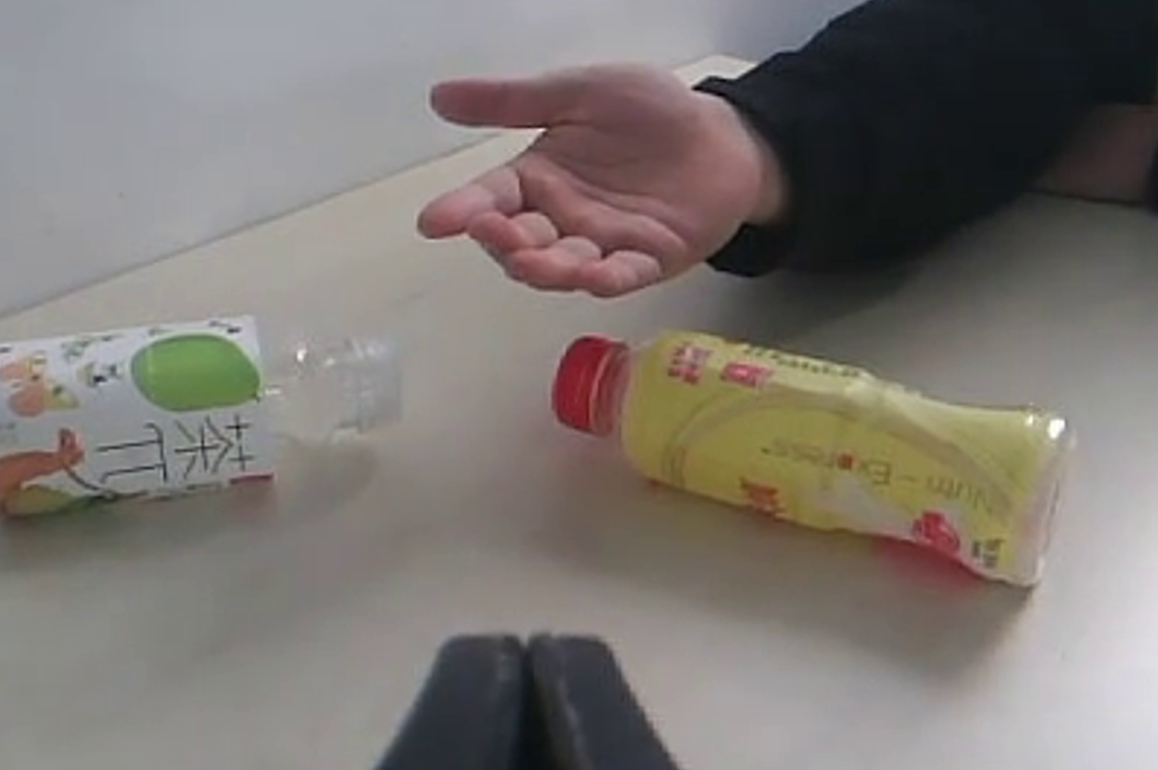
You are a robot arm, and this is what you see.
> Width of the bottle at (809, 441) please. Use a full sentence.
A grasp on the bottle at (809, 441) requires a jaw opening of about 2.4 inches.
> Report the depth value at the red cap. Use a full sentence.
Looking through the camera, the red cap is about 23.5 inches away.
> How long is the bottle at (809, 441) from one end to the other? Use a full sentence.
The longest visible dimension of the bottle at (809, 441) is 7.9 inches.
